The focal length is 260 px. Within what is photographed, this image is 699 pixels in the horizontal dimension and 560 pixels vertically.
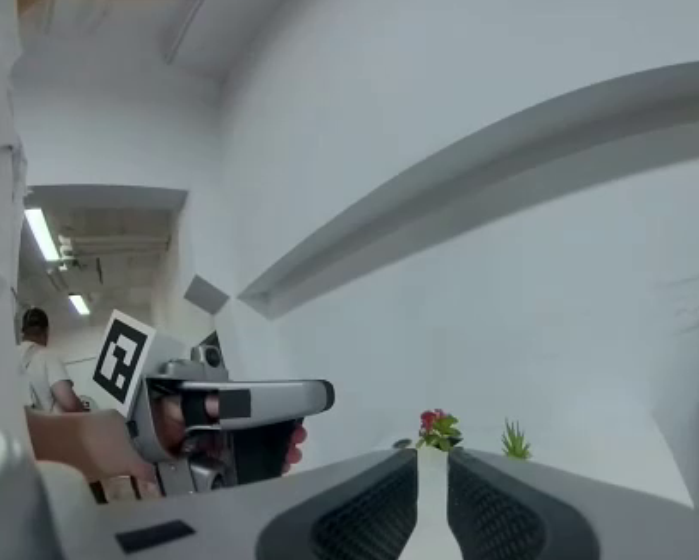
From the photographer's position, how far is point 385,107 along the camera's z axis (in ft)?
2.055

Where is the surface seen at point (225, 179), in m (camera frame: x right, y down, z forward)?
(-0.699, -0.559, 1.458)

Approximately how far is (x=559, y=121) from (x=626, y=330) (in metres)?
0.483

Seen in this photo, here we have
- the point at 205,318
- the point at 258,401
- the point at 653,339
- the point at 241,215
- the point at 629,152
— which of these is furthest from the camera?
the point at 205,318

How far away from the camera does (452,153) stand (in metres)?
0.529

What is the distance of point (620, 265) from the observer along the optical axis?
0.356m

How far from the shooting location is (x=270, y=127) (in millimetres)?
1080

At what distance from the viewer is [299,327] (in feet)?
3.984

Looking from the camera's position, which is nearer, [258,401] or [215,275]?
[258,401]

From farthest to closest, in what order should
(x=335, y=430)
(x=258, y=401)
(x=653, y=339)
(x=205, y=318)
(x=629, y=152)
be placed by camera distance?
(x=205, y=318)
(x=335, y=430)
(x=629, y=152)
(x=653, y=339)
(x=258, y=401)

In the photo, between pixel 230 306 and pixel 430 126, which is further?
pixel 230 306

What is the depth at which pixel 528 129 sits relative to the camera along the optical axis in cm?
44.0

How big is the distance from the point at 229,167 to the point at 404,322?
1.287 metres

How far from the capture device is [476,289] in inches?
23.97

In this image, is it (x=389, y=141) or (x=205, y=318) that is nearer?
(x=389, y=141)

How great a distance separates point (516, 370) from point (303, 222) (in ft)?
2.560

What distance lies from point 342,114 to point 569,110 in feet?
1.959

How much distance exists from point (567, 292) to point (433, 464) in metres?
0.533

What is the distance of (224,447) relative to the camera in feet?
0.612

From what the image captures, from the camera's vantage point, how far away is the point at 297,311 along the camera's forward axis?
121.4 centimetres

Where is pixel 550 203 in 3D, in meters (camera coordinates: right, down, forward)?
(0.435, -0.194, 0.469)

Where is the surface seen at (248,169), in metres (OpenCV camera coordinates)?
(-0.484, -0.515, 1.229)

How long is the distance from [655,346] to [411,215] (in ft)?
2.347
